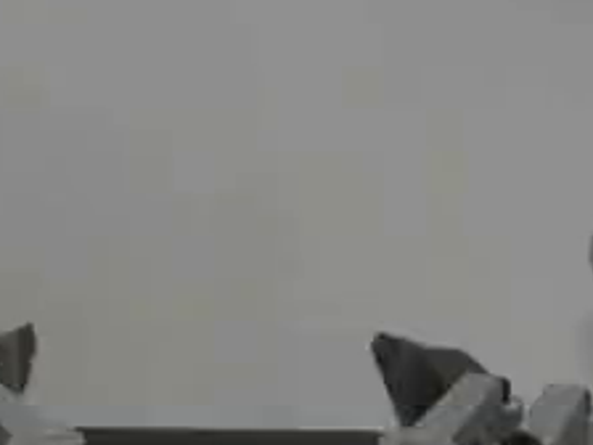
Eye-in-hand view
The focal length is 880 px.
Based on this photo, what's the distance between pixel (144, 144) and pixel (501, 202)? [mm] 273
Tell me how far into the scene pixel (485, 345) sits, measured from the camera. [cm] 71.8
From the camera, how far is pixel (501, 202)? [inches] 26.6
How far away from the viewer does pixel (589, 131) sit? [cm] 65.4
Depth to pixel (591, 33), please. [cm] 63.0
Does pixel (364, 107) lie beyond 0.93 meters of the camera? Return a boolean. false
